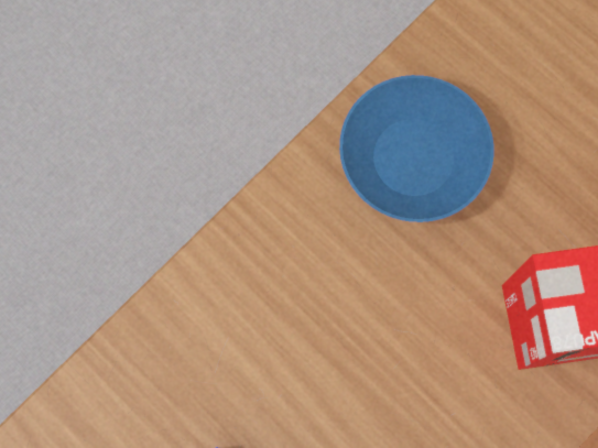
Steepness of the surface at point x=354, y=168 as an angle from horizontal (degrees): 49
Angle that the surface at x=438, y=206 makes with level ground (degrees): 46
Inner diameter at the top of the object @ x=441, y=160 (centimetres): 8.7
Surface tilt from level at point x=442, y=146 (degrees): 0
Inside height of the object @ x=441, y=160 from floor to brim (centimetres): 2.0
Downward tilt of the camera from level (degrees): 77
